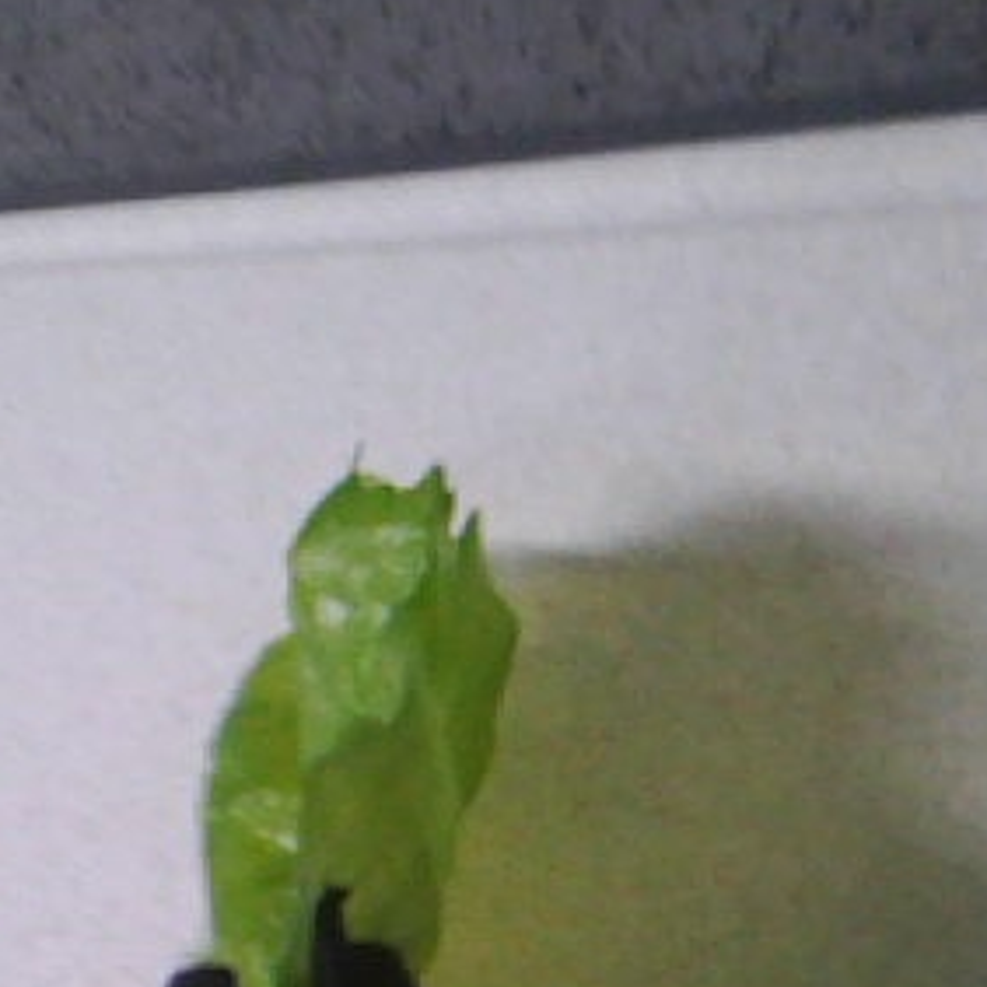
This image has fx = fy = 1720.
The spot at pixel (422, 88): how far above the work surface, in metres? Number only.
0.000
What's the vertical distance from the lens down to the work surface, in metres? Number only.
0.174
